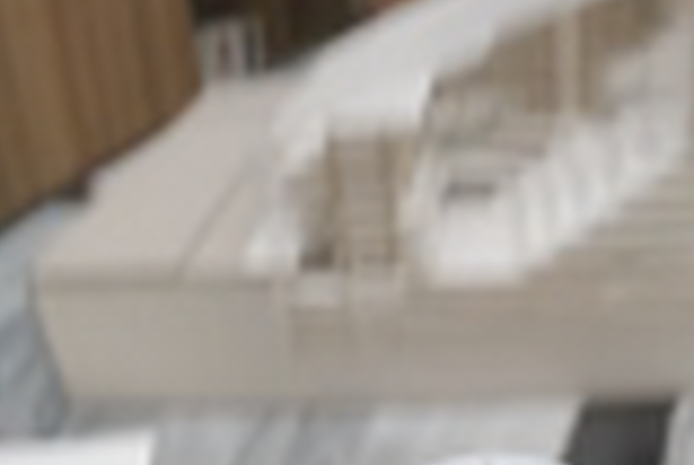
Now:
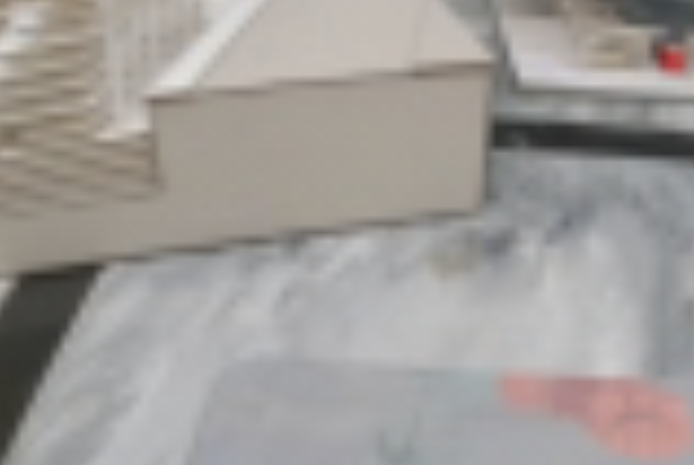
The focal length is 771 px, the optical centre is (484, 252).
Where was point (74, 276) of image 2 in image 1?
[647, 405]
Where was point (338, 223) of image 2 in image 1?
out of view
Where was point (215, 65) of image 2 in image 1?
out of view
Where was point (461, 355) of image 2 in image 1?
out of view
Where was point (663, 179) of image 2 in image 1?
out of view
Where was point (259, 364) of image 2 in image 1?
out of view
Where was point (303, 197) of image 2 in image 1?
out of view
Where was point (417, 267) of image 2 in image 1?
out of view
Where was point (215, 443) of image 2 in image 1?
out of view
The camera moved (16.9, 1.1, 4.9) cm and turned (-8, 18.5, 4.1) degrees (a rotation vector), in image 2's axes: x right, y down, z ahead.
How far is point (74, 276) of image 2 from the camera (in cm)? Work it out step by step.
Match in image 1: (647, 405)
Lens distortion: too large to triangulate
Estimated depth ≈ 35.2 cm
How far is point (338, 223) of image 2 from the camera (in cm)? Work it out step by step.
Match in image 1: out of view, so can't triangulate
Estimated depth ≈ 39.6 cm
